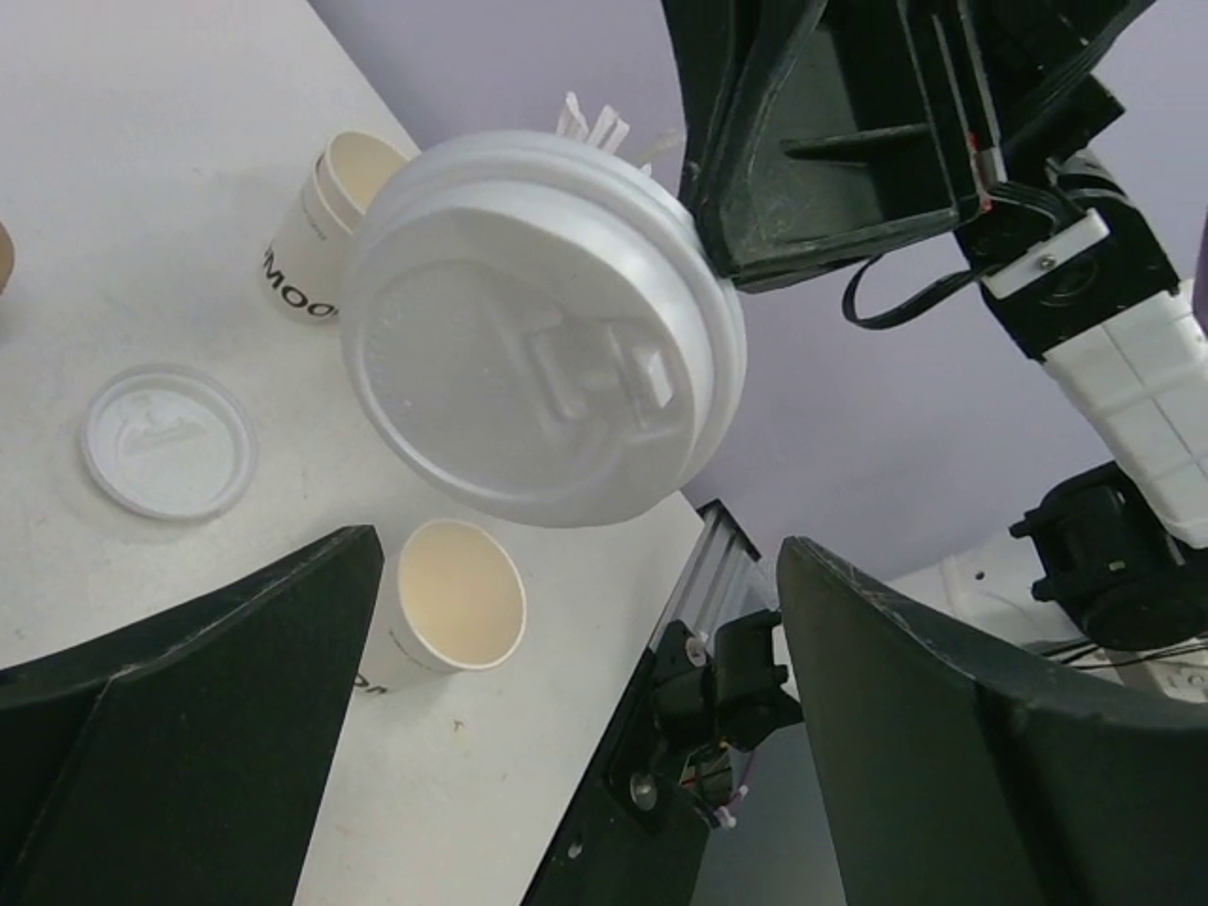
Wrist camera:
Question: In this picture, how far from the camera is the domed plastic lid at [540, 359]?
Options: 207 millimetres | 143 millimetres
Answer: 143 millimetres

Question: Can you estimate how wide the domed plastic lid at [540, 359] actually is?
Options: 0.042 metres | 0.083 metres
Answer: 0.083 metres

